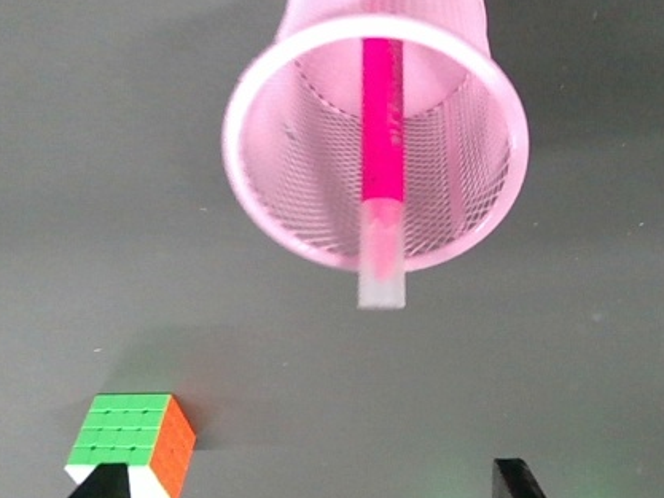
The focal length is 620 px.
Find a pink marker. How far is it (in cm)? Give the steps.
Position in the image: (382, 212)
Edges: (362, 173), (403, 173)
Span in the image = 403 − 362 = 41 px
Real span ≈ 1.4 cm
Distance from the camera = focal length × real span ÷ span in the image = 620 × 1.4 ÷ 41 = 21.2 cm
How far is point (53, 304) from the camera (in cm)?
38.8
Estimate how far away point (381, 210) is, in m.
0.20
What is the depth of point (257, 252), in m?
0.35
